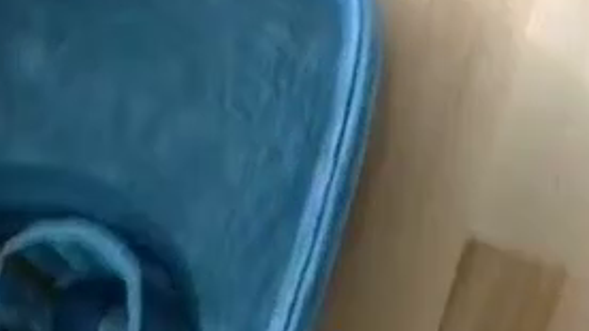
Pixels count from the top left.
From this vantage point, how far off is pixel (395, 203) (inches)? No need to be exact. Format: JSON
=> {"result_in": 7}
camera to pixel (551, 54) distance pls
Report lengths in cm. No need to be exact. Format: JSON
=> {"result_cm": 16}
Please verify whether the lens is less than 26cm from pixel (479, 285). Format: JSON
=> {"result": true}
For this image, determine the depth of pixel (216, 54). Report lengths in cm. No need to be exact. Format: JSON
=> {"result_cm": 18}
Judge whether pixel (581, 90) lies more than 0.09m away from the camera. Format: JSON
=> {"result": true}
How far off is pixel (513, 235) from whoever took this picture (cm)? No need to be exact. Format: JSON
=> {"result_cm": 16}
